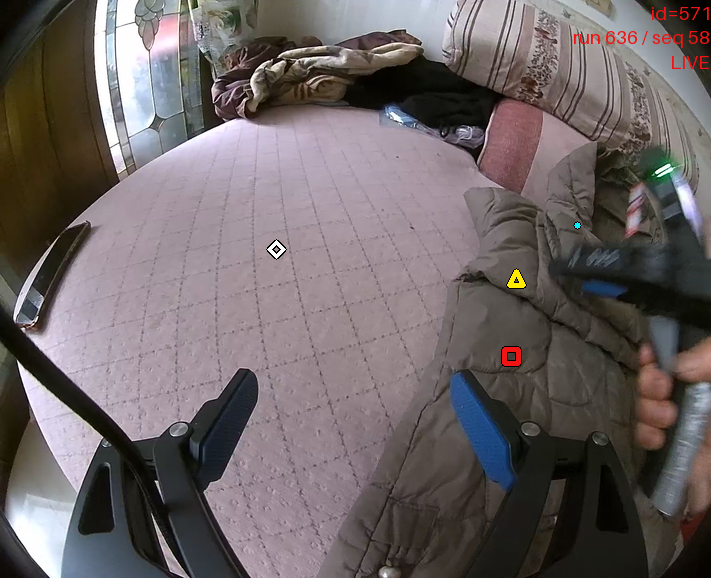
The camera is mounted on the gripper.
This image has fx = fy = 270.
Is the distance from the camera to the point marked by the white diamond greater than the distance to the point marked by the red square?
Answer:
Yes
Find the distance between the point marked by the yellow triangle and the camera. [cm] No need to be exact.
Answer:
21 cm
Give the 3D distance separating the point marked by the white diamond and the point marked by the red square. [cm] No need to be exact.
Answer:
22 cm
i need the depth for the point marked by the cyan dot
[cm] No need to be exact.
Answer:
23 cm
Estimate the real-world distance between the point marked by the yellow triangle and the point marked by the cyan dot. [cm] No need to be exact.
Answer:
13 cm
